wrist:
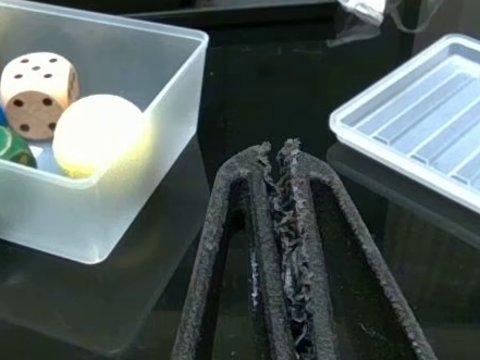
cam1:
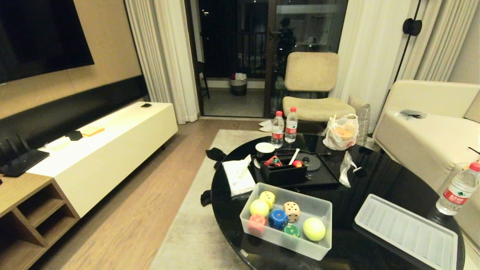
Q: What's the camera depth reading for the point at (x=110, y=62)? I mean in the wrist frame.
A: around 51.7 centimetres
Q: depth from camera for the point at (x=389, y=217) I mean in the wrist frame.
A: around 46.8 centimetres
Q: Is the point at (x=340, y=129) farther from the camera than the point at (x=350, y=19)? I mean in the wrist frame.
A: no
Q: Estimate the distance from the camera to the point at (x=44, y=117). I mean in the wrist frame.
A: around 49.7 centimetres
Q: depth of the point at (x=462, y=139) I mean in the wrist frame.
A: around 52.4 centimetres
